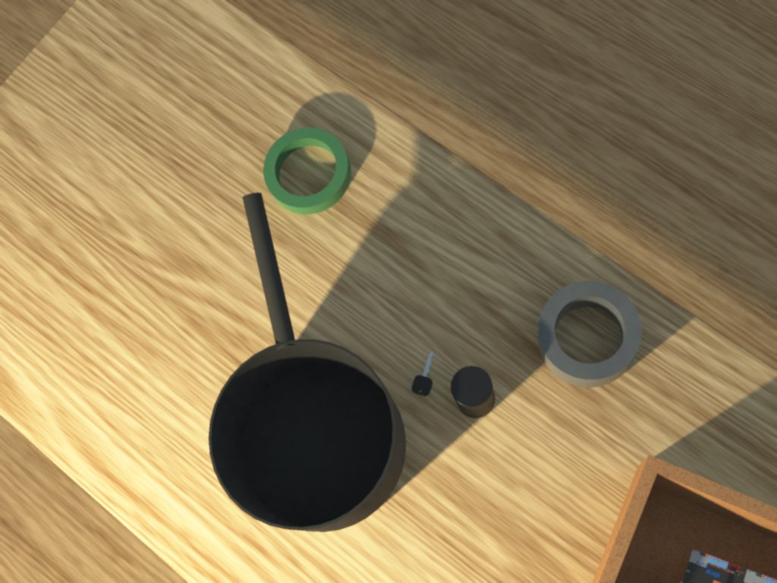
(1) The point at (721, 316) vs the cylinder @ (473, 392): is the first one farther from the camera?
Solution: Yes
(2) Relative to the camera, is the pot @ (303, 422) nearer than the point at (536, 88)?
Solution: Yes
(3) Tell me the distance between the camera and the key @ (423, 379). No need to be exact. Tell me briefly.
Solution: It's roughly 1.2 m from the lens.
